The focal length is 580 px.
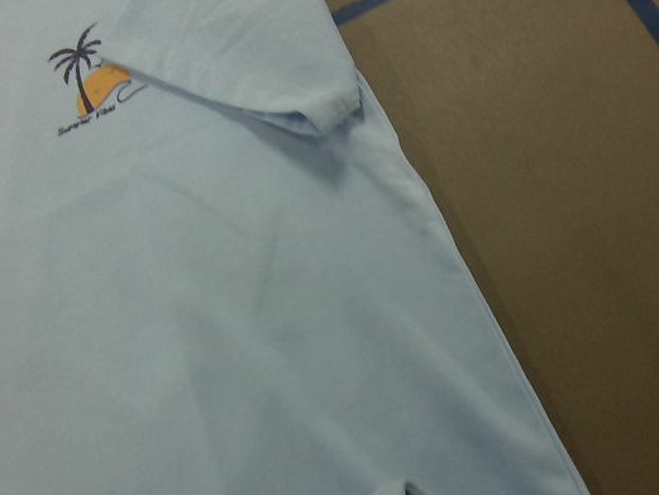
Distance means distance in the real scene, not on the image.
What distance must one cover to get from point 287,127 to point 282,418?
0.145 metres

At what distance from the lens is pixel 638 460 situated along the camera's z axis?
223mm

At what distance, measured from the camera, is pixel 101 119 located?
1.132 ft

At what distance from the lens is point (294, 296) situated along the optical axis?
281mm

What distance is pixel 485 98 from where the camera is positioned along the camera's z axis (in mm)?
282

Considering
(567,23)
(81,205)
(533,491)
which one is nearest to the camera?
(533,491)

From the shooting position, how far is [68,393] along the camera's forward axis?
0.300 meters

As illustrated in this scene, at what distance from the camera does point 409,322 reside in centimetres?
26.3

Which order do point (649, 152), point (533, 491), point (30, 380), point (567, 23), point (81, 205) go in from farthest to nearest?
point (81, 205) → point (30, 380) → point (567, 23) → point (649, 152) → point (533, 491)

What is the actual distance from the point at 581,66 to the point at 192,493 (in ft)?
0.877

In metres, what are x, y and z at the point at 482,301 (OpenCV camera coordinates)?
(0.067, 0.024, 0.256)

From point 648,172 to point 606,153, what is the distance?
0.019 m

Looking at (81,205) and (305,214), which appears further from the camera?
(81,205)

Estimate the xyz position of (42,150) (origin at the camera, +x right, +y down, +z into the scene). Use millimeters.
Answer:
(-170, -58, 352)

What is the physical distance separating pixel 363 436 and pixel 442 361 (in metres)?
0.047

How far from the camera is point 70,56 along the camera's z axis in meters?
0.368

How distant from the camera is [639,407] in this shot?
227 millimetres

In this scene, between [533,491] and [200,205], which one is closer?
[533,491]

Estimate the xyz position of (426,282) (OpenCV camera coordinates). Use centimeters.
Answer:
(4.4, 1.6, 26.5)

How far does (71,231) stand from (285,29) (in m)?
0.162

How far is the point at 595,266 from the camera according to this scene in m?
0.246

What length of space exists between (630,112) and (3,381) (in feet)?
1.111

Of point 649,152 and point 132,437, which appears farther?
point 132,437
